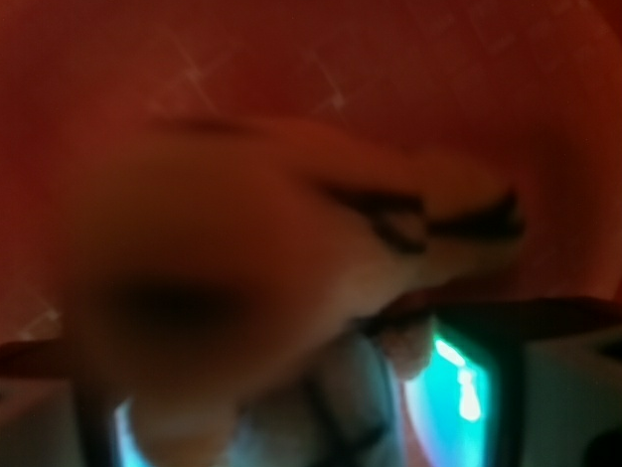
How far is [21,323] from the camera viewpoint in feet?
0.17

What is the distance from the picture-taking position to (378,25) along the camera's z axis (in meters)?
0.06

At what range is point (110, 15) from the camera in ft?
0.16

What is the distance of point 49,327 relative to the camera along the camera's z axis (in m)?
0.05

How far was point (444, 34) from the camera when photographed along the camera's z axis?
0.06m

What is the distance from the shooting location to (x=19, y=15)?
0.05 metres

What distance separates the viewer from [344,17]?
54 millimetres

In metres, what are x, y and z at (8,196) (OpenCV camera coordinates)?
(-0.050, -0.006, 0.048)

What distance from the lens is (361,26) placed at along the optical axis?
5.5 cm

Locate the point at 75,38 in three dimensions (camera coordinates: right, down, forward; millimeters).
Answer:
(-37, -31, 47)

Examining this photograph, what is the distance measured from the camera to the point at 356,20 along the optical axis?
5.5 centimetres
